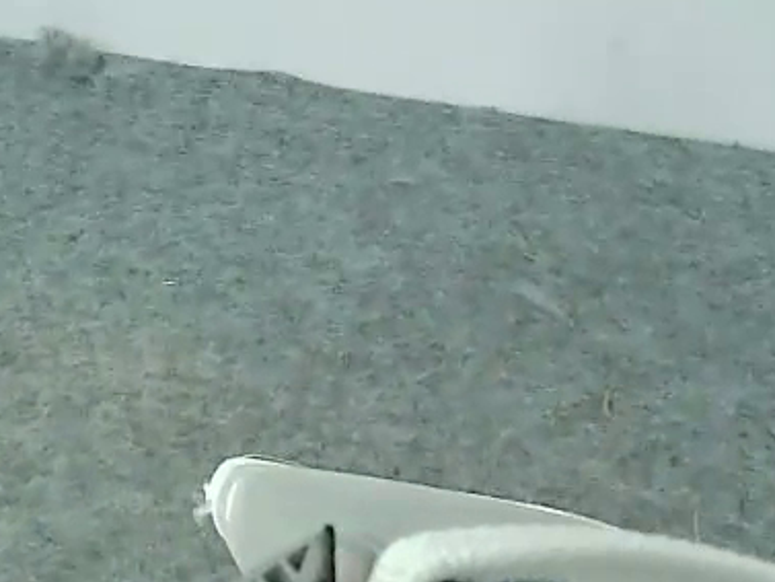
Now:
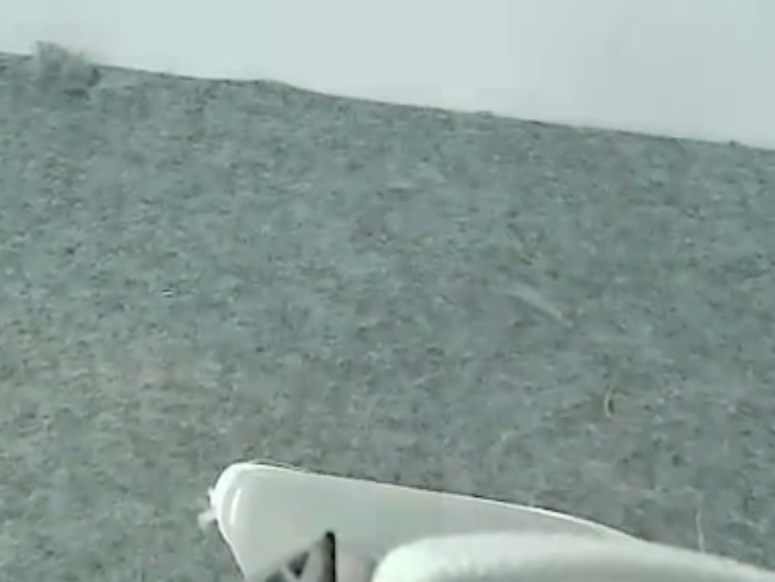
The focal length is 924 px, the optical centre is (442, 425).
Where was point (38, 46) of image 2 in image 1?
[42, 31]
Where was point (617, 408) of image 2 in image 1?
[617, 407]
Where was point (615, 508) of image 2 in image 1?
[613, 508]
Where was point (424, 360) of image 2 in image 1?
[426, 356]
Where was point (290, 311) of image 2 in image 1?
[292, 303]
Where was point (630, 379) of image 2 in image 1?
[629, 379]
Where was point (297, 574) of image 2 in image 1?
[295, 568]
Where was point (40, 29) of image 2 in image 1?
[46, 16]
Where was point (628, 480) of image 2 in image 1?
[625, 479]
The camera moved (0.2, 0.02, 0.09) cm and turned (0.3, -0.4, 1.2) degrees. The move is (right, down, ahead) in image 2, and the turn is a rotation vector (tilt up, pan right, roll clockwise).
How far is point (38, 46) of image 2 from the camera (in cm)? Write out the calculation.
Match in image 1: (42, 31)
Lens distortion: small
With the camera's turn undone = (42, 31) rotated by (-0.3, 0.4, -1.2) degrees = (42, 46)
Disparity in x = 42 - 38 = 4 px, too small to triangulate
Estimated depth: about 41.4 cm
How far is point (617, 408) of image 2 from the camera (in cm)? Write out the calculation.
Match in image 1: (617, 407)
Lens distortion: small
With the camera's turn undone = (617, 407) rotated by (-0.3, 0.4, -1.2) degrees = (623, 408)
Disparity in x = 623 - 617 = 6 px, too small to triangulate
Estimated depth: about 32.3 cm
